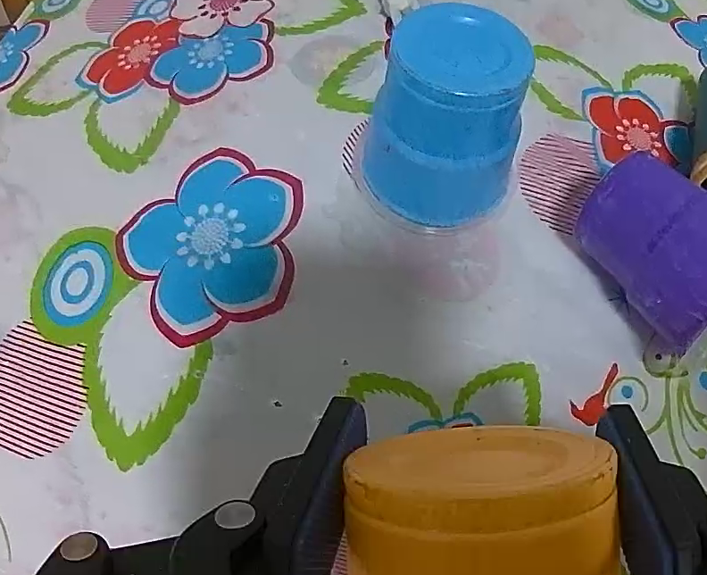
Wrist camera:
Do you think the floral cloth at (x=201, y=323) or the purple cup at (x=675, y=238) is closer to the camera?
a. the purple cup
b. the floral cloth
a
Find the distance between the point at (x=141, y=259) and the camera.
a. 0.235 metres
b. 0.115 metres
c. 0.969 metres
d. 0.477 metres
a
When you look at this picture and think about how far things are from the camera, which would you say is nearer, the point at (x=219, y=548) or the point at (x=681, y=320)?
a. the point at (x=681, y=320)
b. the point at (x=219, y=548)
b
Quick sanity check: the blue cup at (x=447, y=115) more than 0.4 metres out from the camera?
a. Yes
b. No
b
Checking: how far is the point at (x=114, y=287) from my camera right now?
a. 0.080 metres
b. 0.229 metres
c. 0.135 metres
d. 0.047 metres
b
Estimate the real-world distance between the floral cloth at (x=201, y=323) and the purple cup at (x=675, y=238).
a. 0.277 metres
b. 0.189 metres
b
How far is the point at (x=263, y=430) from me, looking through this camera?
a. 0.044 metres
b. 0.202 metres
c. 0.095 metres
b
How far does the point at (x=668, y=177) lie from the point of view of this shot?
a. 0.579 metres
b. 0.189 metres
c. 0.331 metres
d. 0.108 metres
b
